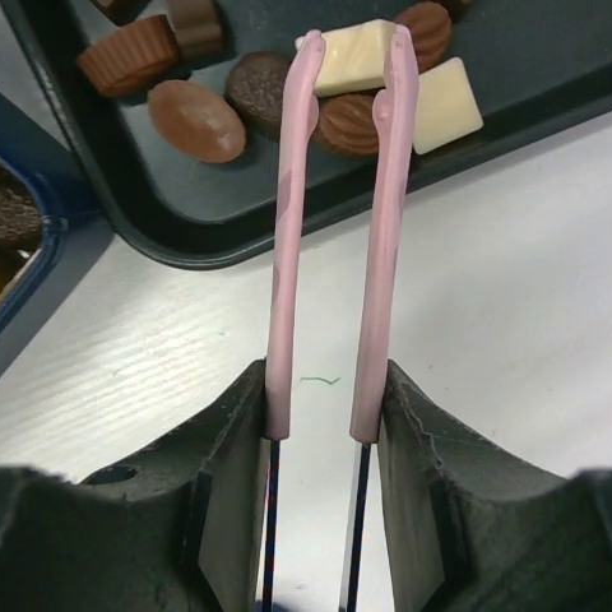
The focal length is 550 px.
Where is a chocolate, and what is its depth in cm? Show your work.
Pixel: (194, 117)
Edges: (149, 94), (244, 148)
Size in the image = sqrt((244 - 149)^2 + (148 - 94)^2) = 109 px
True size: about 3.8 cm
Distance from the camera = focal length * true size / size in the image = 550 * 3.8 / 109 = 19.2 cm
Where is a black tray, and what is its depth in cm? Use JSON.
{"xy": [566, 58], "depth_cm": 22.0}
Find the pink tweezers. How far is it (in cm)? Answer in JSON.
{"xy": [397, 98], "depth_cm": 12.5}
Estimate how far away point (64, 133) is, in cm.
19.2
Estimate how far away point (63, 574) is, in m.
0.039
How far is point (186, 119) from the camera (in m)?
0.200
